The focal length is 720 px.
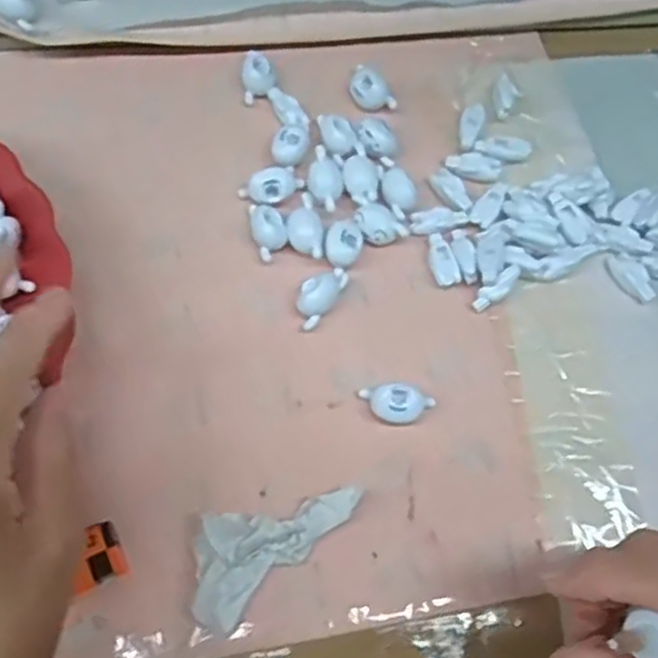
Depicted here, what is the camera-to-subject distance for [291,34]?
0.408 metres

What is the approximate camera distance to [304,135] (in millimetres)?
379

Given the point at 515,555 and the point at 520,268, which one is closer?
the point at 515,555

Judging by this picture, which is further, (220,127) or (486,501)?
(220,127)

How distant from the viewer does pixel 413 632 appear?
11.85 inches

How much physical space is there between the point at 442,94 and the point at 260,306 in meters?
0.171

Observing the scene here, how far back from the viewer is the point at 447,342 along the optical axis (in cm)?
35.2

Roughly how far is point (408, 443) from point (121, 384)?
137mm

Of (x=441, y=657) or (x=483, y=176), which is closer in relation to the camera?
(x=441, y=657)

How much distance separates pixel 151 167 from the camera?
1.245ft

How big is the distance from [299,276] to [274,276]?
1.2 cm

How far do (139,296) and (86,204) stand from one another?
0.199ft

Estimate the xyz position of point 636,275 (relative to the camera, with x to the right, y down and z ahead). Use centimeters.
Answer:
(15.3, -2.6, 36.3)

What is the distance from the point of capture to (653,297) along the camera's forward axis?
36.1 cm

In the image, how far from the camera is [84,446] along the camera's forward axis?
0.324 meters

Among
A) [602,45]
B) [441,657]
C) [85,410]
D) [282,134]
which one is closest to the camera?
[441,657]

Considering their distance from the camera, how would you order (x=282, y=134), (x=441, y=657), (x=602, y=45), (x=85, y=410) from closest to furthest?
(x=441, y=657), (x=85, y=410), (x=282, y=134), (x=602, y=45)

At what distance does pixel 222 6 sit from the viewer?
403 mm

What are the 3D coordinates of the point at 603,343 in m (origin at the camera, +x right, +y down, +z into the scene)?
(0.133, 0.007, 0.353)

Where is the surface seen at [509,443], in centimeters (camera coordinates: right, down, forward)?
(8.3, 5.3, 33.3)

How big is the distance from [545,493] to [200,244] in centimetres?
20.5

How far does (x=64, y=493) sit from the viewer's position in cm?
22.9
